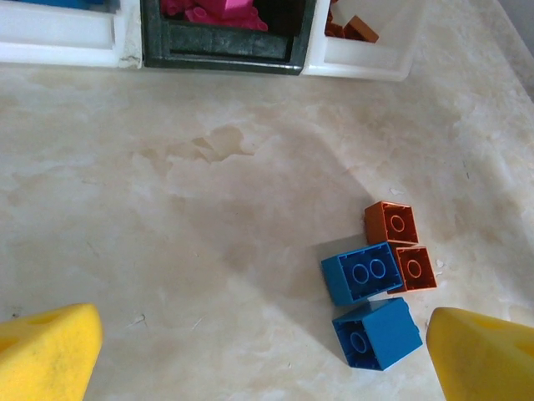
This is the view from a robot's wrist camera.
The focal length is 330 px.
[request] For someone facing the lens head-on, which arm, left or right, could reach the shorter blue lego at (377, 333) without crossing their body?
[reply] left
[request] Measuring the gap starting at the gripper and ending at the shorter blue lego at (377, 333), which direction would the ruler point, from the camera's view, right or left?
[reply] right
